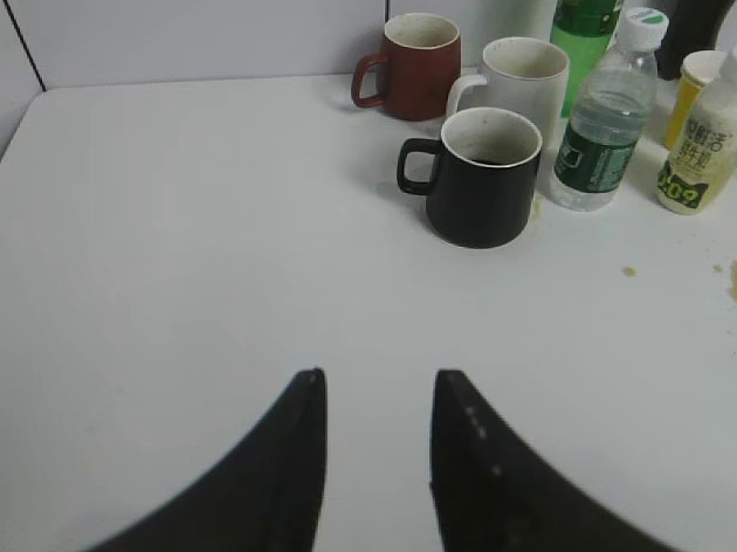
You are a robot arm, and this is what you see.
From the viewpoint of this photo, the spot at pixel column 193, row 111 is 623 mm away.
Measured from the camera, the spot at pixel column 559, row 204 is 531 mm away.
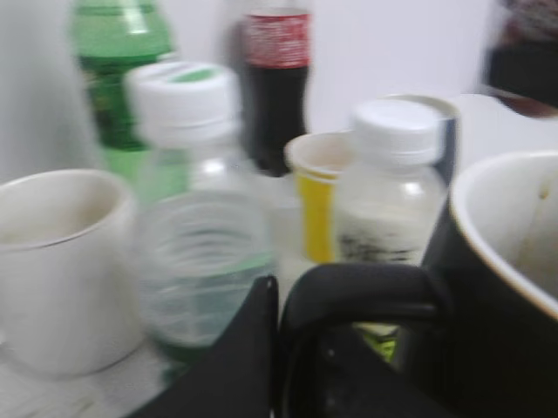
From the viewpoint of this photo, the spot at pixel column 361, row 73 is 545 mm away.
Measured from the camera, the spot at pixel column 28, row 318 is 214 mm away.
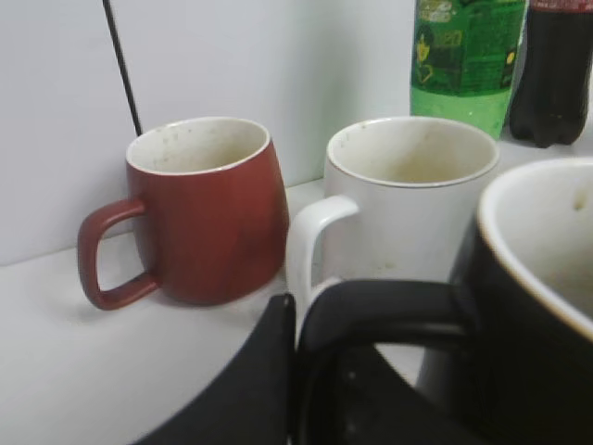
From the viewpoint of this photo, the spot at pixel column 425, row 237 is 200 mm away.
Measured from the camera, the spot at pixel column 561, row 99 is 394 mm away.
